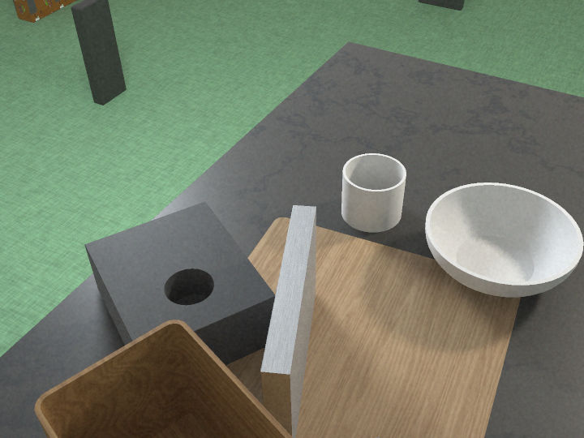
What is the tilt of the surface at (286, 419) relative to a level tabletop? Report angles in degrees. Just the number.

90

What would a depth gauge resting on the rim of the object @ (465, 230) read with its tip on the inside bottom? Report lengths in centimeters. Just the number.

4.9

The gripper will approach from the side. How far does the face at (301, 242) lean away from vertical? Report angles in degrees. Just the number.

90

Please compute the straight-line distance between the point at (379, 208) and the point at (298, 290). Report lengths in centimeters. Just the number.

25.0

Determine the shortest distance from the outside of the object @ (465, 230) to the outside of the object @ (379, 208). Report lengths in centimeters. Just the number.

4.2

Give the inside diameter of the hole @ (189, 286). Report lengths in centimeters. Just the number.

5.0

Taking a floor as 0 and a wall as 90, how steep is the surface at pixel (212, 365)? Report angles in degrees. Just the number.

89

